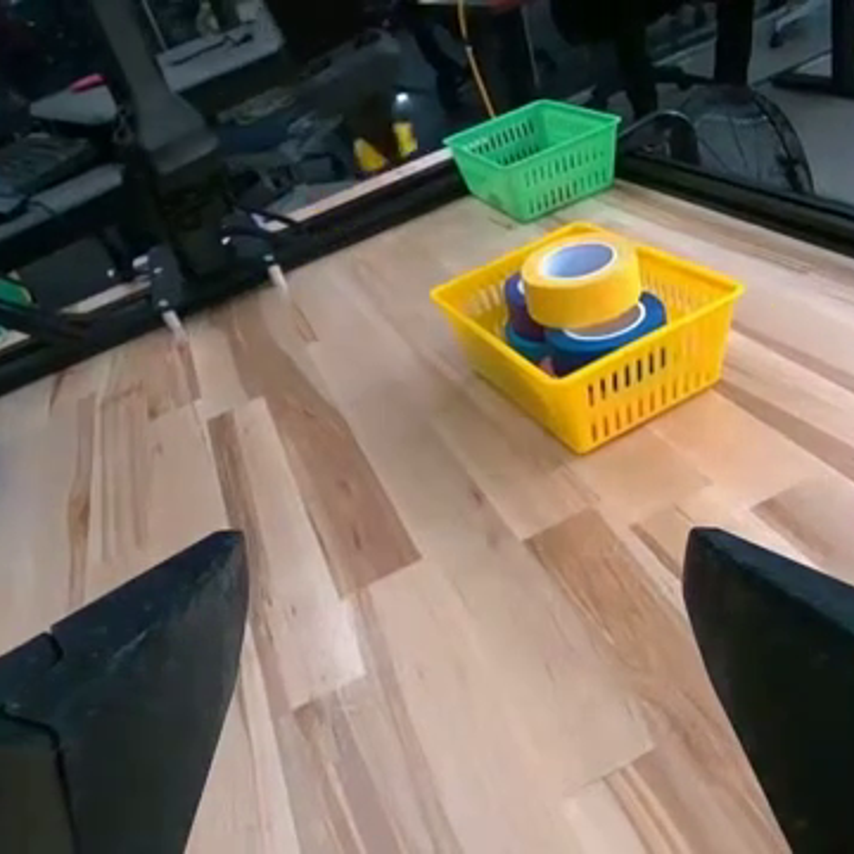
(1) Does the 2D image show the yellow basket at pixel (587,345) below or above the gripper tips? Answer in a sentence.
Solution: The yellow basket at pixel (587,345) appears above the gripper tips in the 2D image.
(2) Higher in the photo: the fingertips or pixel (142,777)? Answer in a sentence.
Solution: In the photo, the fingertips appear higher than pixel (142,777).
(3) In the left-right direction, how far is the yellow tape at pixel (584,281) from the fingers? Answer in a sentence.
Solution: The left/right gap between the gripper fingers and the yellow tape at pixel (584,281) measures 7.9 centimetres right.
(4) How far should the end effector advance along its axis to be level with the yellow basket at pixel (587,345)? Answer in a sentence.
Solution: Along the tool axis, the yellow basket at pixel (587,345) sits beyond the tool tip by 27.7 centimetres.
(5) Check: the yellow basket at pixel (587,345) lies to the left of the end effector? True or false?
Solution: false
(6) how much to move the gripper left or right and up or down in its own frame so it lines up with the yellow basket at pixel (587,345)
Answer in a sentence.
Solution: To line the gripper up with the yellow basket at pixel (587,345) in its own frame, it should move 8.0 centimetres right and 4.0 centimetres down.
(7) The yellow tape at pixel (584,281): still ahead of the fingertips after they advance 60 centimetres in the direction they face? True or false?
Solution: false
